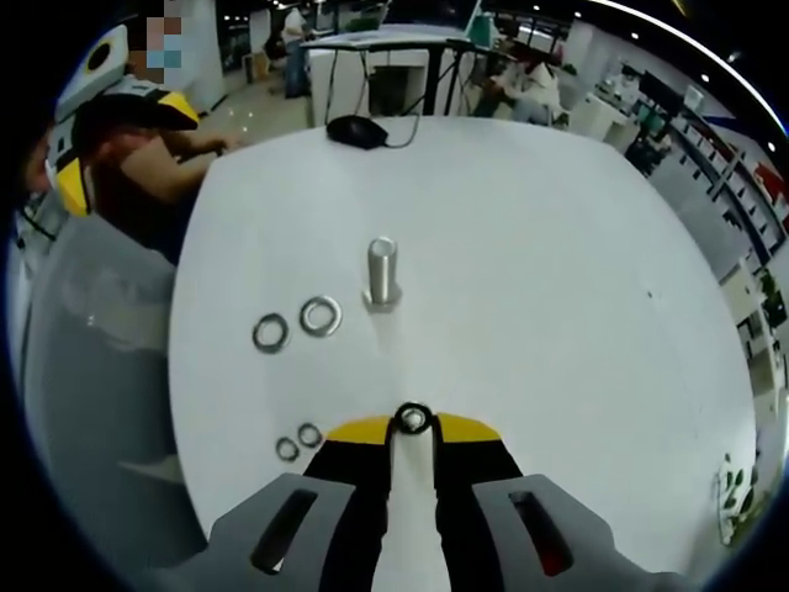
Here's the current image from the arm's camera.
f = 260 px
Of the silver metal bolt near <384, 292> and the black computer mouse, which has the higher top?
The silver metal bolt
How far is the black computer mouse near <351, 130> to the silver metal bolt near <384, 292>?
29.7 centimeters
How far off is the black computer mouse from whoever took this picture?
33.4 centimeters
